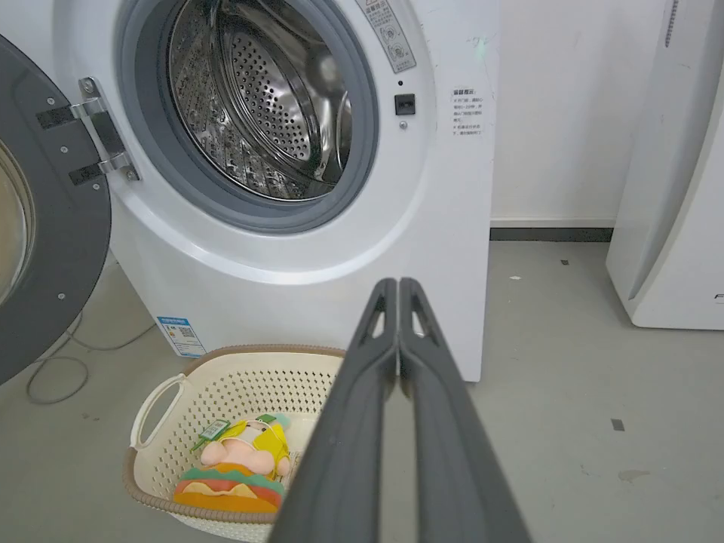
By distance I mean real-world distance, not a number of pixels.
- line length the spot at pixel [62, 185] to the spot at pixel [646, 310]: 0.936 m.
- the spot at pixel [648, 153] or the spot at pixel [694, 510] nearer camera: The spot at pixel [694, 510].
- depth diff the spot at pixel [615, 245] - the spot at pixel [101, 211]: 0.223 m.
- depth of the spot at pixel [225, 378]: 0.614 m.
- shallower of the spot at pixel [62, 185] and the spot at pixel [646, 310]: The spot at pixel [62, 185].
